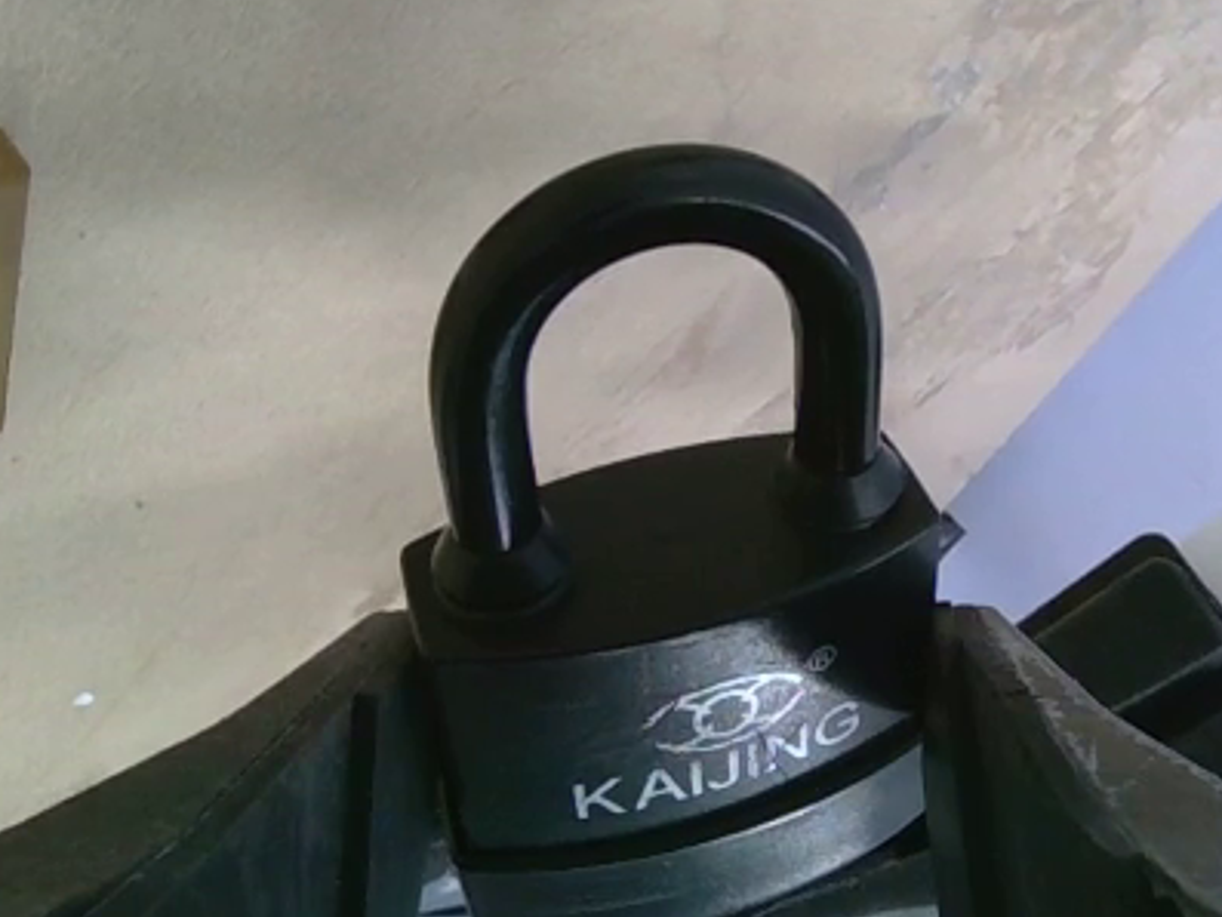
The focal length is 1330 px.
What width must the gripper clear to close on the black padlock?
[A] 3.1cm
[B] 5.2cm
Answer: B
